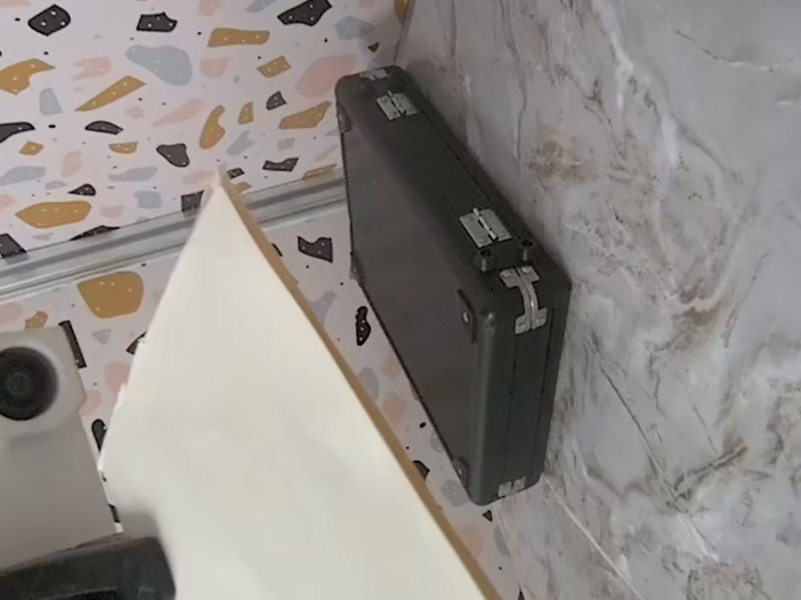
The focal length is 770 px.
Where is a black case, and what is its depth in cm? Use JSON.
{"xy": [448, 277], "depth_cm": 50.7}
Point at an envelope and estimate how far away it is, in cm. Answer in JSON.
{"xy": [306, 558], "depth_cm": 13.8}
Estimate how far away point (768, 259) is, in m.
0.314
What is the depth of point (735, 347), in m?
0.349
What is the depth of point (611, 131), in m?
0.394
